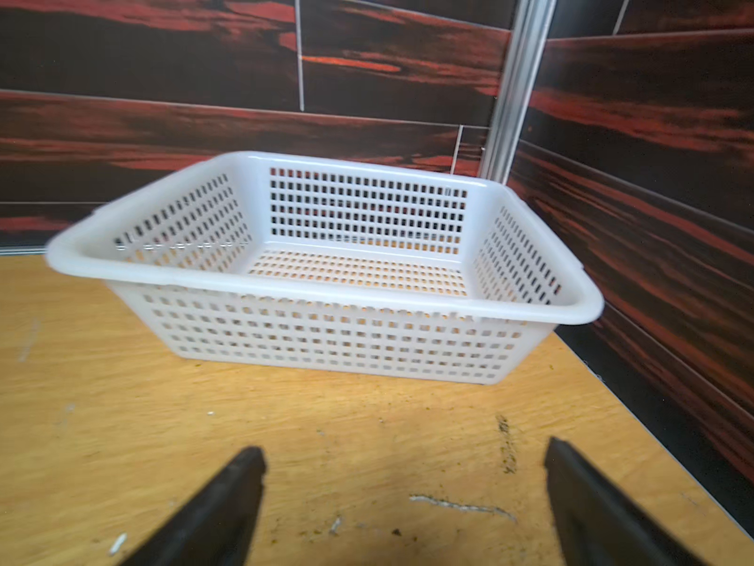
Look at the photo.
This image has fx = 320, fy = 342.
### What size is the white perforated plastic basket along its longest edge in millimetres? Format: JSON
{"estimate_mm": 343}

